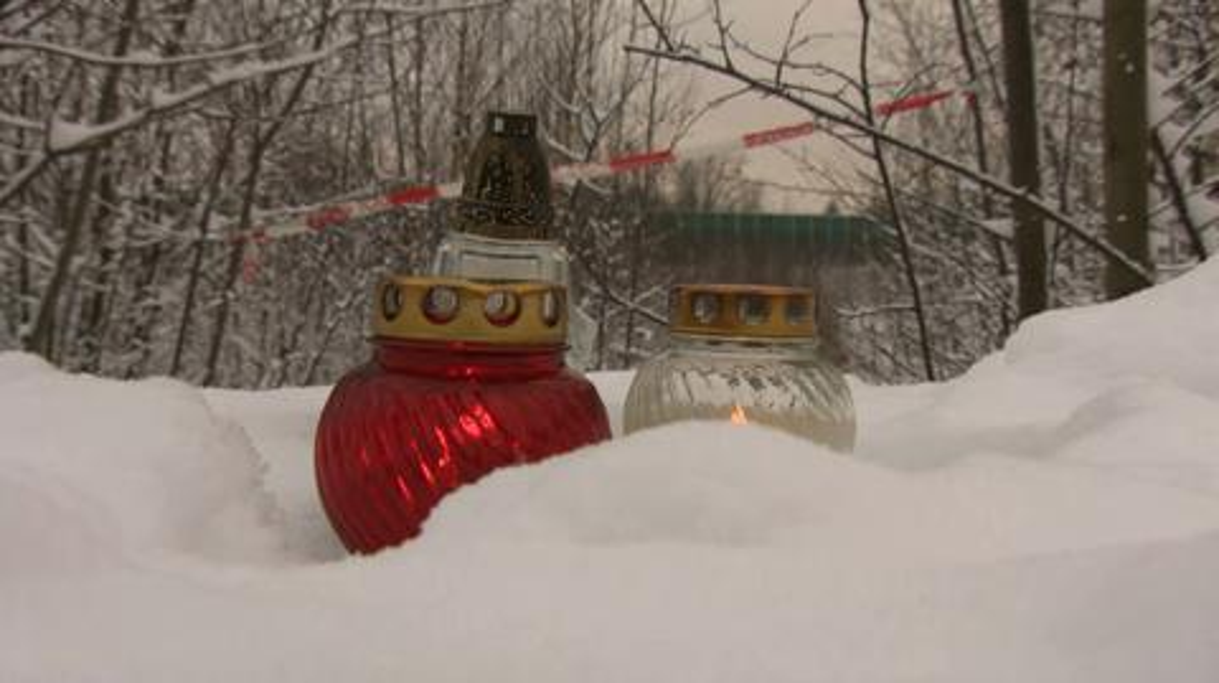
Input: Need the bigger of the dark metal candle cap located at column 506, row 181 and the gold crown cap on red lantern located at column 471, row 311. Format: JSON
Output: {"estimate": "gold crown cap on red lantern"}
Input: What's your best estimate of how long the ribbed clear glass located at column 745, row 387 is? Use inches. Format: JSON
Output: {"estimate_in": 3.9}
Input: Check the length of the ribbed red glass located at column 440, row 430. Use inches. Format: JSON
Output: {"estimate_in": 4.8}
